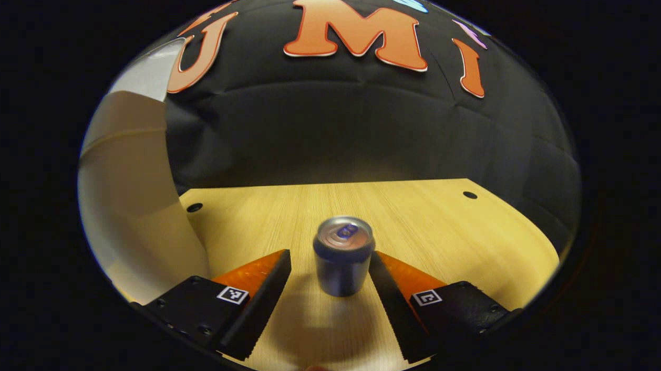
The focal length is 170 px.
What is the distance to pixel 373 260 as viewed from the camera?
0.139 metres

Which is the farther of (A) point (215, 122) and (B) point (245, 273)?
(A) point (215, 122)

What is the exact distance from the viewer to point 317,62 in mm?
286

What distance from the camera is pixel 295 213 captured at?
355 millimetres

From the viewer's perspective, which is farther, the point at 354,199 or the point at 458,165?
the point at 458,165

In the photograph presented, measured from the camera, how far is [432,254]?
8.96 inches

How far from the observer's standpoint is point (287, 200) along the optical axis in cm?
40.7

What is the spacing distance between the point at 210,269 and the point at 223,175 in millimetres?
346

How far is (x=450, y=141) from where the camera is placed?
0.443 meters

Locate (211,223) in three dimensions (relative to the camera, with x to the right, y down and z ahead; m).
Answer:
(-0.265, 0.095, 0.298)

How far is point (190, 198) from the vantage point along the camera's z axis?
0.395m

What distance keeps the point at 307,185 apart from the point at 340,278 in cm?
37.2

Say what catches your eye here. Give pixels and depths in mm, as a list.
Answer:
- bench [439, 226]: 297 mm
- can [343, 255]: 131 mm

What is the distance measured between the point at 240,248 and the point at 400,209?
1.148 feet

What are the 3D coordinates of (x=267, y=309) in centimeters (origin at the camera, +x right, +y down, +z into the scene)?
(-3.9, 8.9, 7.2)

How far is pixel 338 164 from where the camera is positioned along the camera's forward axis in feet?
1.535

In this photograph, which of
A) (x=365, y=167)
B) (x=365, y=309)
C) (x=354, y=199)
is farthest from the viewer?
(x=365, y=167)

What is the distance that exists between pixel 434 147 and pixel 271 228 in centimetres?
52.7
